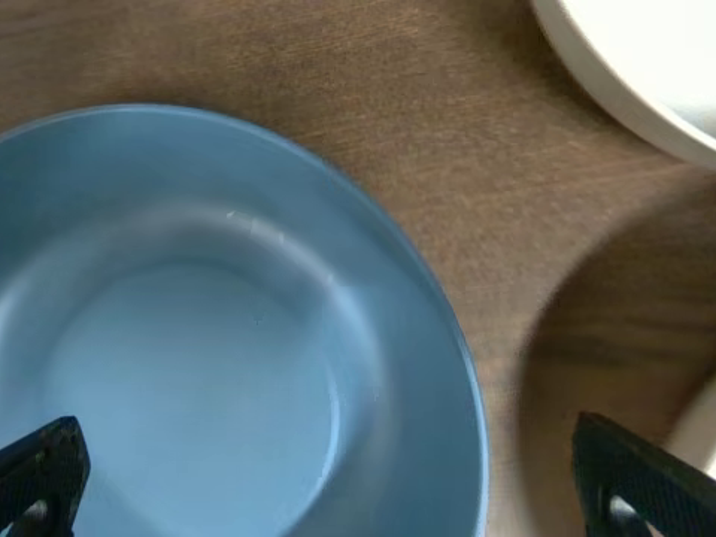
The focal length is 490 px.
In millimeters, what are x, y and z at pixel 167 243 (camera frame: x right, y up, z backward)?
(-73, 9, -180)

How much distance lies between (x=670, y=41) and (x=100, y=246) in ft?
0.73

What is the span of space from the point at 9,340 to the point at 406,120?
0.18m

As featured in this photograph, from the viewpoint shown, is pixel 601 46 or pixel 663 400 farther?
pixel 663 400

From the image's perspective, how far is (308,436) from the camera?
180mm

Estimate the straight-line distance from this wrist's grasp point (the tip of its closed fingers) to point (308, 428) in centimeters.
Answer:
9.0

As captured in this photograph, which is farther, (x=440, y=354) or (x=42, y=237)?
(x=42, y=237)

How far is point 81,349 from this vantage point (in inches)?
7.12

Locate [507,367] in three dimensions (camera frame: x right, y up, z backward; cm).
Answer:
(5.4, -3.6, -18.1)

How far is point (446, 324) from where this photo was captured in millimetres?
138

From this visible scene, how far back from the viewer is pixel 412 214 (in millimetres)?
182

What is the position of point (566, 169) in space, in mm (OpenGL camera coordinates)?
(75, 36, -182)

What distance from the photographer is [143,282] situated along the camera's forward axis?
0.18 meters

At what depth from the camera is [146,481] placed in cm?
18.0

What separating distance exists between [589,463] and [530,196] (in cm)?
11.5

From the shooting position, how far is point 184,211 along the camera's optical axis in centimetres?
17.8

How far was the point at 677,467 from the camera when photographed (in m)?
0.07

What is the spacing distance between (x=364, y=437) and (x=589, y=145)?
0.13 metres

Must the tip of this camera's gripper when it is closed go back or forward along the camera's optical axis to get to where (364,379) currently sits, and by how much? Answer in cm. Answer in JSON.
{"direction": "forward", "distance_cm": 8.2}

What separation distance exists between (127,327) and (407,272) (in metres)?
0.11

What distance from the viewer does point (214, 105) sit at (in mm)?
183

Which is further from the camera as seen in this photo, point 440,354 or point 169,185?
point 169,185

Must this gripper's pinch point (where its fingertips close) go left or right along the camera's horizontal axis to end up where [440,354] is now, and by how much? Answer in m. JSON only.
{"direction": "right", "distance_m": 0.032}

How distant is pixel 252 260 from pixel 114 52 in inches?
3.94

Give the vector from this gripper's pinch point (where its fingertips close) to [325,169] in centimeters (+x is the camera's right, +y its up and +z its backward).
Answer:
(-0.1, 6.3, -4.5)
